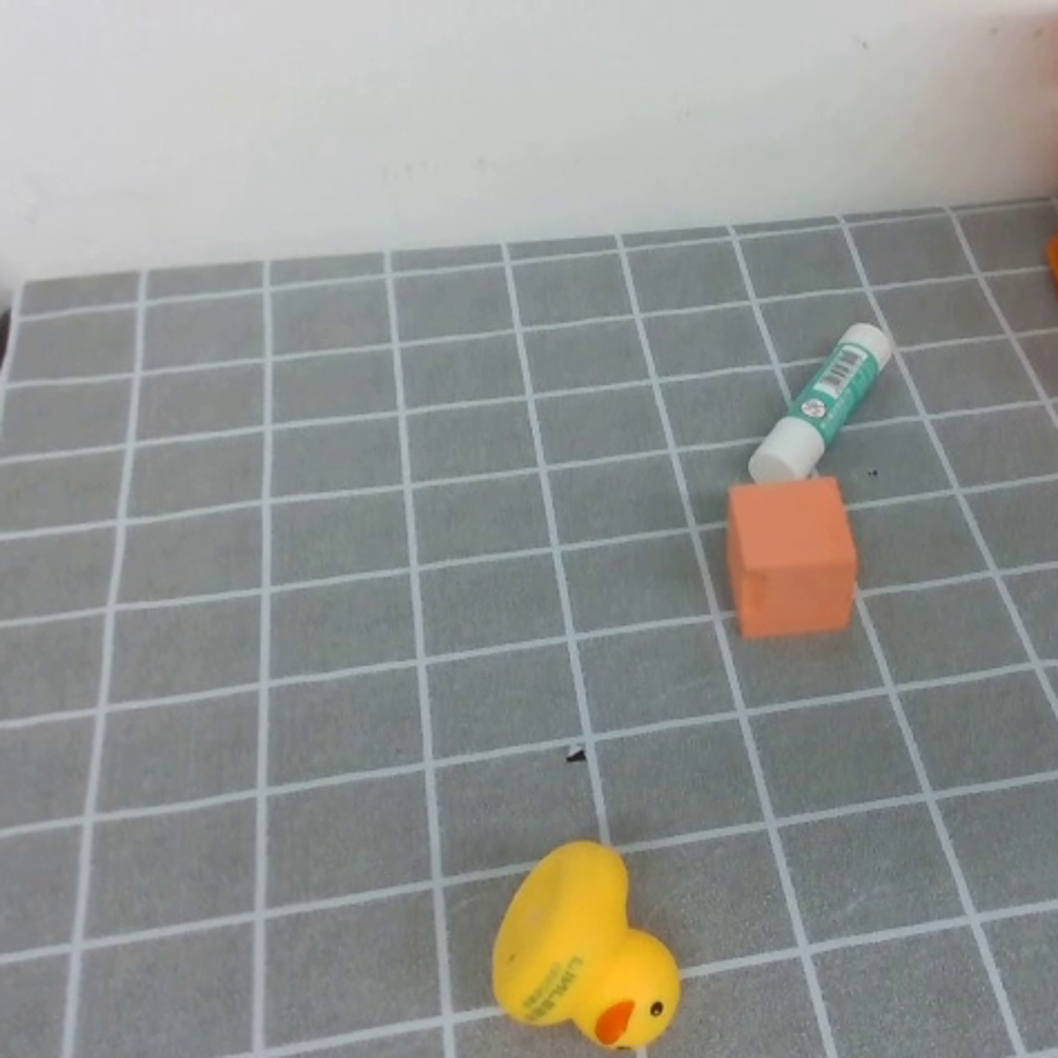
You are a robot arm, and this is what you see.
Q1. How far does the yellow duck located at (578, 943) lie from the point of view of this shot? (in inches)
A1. About 13.3 in.

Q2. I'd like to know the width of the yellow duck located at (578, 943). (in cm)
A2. 4.8 cm

